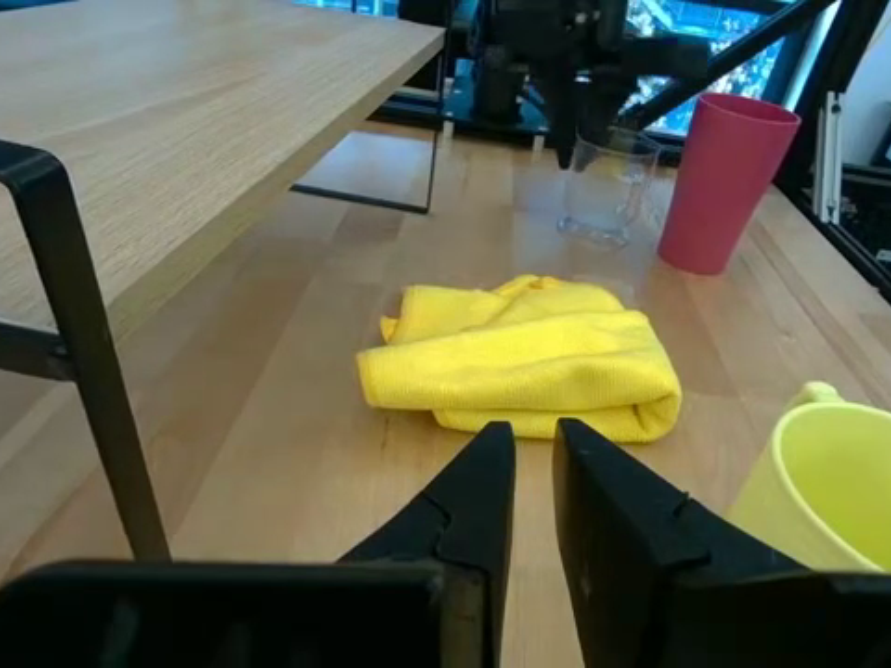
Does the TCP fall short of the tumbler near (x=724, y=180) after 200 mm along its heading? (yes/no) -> Yes.
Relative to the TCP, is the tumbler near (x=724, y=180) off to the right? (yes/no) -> Yes.
